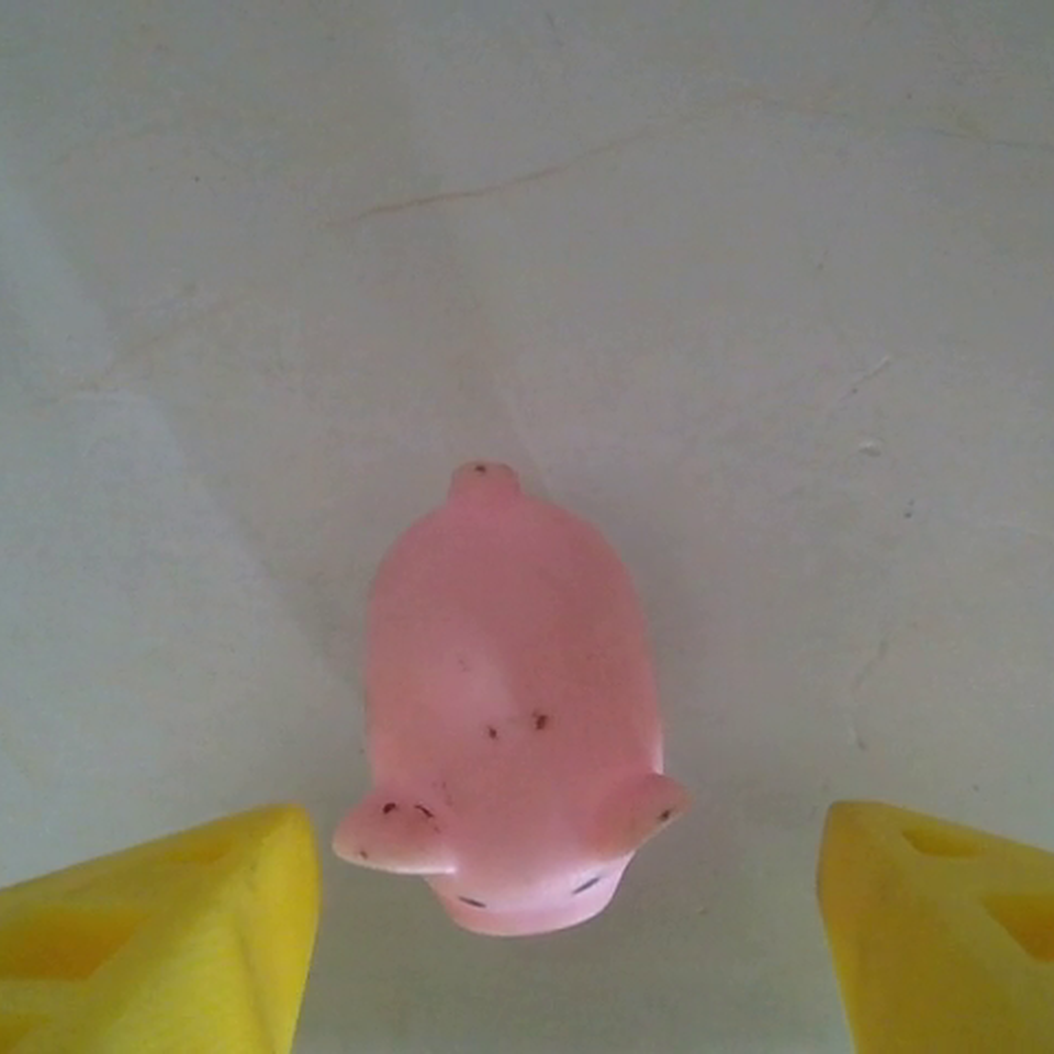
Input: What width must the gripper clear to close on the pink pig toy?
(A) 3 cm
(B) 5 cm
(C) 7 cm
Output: A
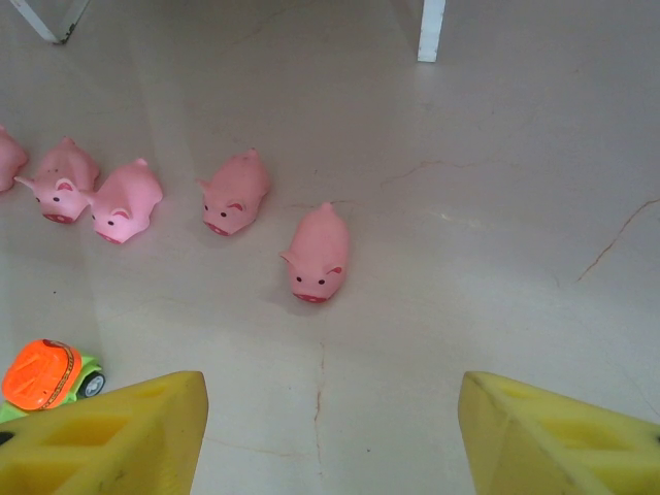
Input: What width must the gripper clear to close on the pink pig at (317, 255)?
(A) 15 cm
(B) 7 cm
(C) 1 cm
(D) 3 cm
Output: D
